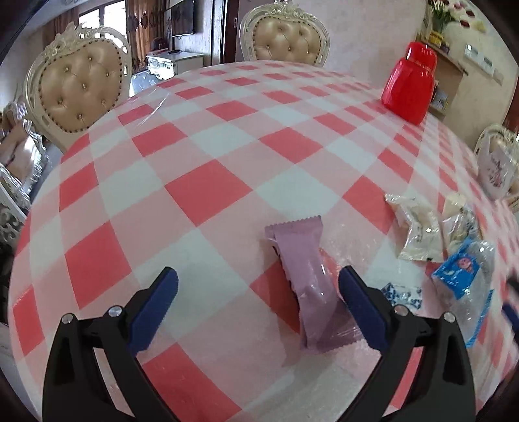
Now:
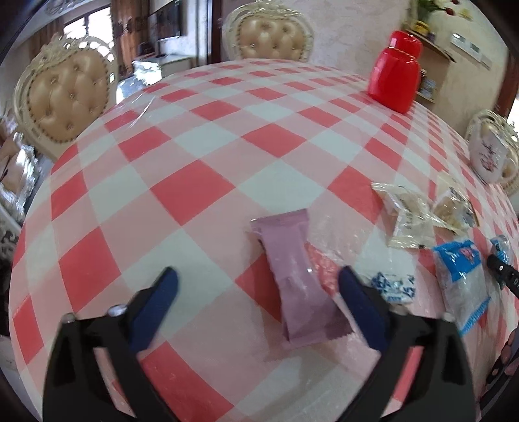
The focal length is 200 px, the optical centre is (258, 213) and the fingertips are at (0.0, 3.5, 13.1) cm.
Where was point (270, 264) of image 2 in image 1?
[285, 271]
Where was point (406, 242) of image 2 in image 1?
[415, 255]
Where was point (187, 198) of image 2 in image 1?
[203, 198]
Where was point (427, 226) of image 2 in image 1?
[435, 239]
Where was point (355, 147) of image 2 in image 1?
[369, 156]
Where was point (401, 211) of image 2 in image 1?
[412, 224]
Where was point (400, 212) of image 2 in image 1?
[411, 224]
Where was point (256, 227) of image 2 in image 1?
[270, 233]
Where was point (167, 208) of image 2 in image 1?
[182, 207]
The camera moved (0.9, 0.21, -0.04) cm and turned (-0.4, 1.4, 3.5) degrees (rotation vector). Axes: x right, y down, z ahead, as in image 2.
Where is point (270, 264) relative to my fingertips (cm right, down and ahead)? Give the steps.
Same point in image 1: (285, 271)
Lens distortion: too large to triangulate
Depth by eye ~ 11.4 cm
Right of the camera = (x - centre x) * depth / focal length = (270 - 258) * 11.4 / 200 = 0.7 cm
Down from the camera = (y - centre y) * depth / focal length = (264 - 213) * 11.4 / 200 = 2.9 cm
Offset = (right, down, depth) - fingertips = (0.7, 2.9, 11.4) - (0.0, 3.5, 13.1) = (0.7, -0.6, -1.7) cm
If I closed now, would that point be between the fingertips? yes
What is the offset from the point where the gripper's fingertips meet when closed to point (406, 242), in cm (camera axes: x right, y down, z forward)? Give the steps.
Same point in image 1: (415, 255)
Lens distortion: too large to triangulate
Depth by eye ~ 13.8 cm
Right of the camera ~ 13.0 cm
Down from the camera ~ 2.6 cm
Offset = (right, down, depth) - fingertips = (13.0, 2.6, 13.8) - (0.0, 3.5, 13.1) = (13.0, -0.9, 0.7) cm
If I closed now, would that point be between the fingertips? no
